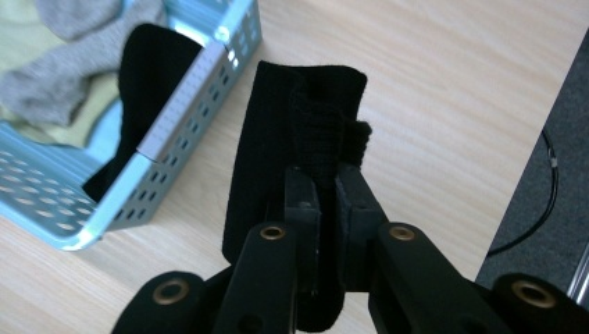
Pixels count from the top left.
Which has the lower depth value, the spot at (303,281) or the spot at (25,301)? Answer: the spot at (303,281)
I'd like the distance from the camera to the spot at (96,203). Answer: 23.2 centimeters
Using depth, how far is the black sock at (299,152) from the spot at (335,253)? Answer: 3.3 centimeters
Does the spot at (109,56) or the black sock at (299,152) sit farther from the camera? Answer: the spot at (109,56)
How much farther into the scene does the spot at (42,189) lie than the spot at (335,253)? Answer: 11.5 centimeters
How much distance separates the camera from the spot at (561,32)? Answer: 26.3 centimeters
